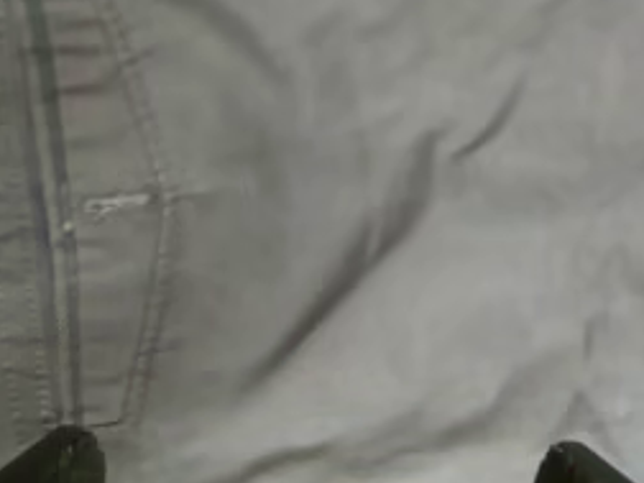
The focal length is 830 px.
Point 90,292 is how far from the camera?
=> Roughly 24.3 cm
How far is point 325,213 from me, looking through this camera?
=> Roughly 25.3 cm
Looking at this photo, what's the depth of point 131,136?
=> Roughly 23.5 cm
